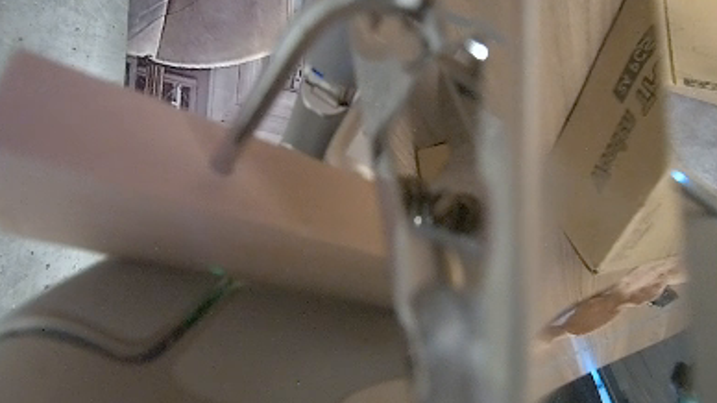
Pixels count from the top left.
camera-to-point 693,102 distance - 487 millimetres
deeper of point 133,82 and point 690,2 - point 133,82
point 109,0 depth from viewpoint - 664 millimetres
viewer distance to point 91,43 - 655 millimetres
